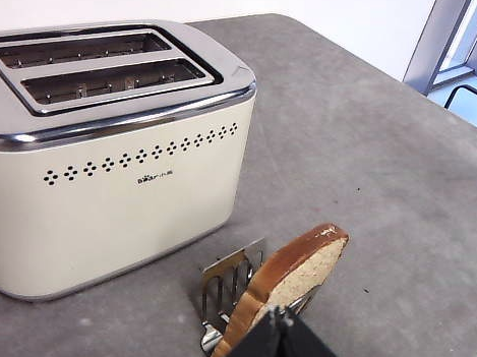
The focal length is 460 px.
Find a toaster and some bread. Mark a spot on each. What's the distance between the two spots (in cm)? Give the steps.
Toaster: pixel (100, 134), depth ≈ 32.0 cm
Bread: pixel (300, 266), depth ≈ 32.5 cm
Offset in the image plane ≈ 16.6 cm
Depth offset = 32.5 - 32.0 = 0.5 cm
Distance = √(offset in the image plane² + depth offset²) = √(16.6² + 0.5²) = 16.6 cm
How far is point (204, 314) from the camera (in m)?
0.43
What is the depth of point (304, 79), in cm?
86.4
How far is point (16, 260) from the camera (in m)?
0.36
